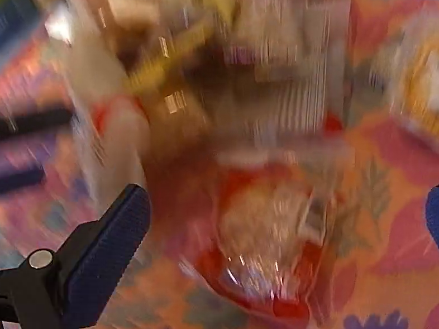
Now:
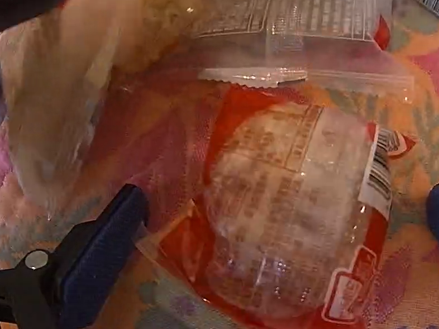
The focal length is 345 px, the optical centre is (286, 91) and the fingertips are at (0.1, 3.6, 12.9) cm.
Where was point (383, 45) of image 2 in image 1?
[334, 129]
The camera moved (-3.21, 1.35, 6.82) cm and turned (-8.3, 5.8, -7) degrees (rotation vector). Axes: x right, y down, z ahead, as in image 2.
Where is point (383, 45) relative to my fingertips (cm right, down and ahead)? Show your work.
In image 1: (334, 129)
Lens distortion: small
Corrected for the turn = (334, 129) rotated by (8.3, -5.8, 7) degrees = (297, 82)
Shift in x = 297 - 383 = -86 px
Pixels from centre = 297 - 286 = 11 px
Depth = (focal length * move right - pixels from centre * move ahead) / shift = (345 * (-3.21) - 11 * 6.82) / (-86) = (-1107.45 - 75.02) / (-86) = -1182.47 / (-86) = 13.7 cm
Right of the camera ≈ 4.0 cm
Down from the camera ≈ -1.9 cm
Offset = (right, down, depth) - fingertips = (4.0, -1.9, 13.7) - (0.1, 3.6, 12.9) = (3.9, -5.5, 0.8) cm
Between the fingers? no
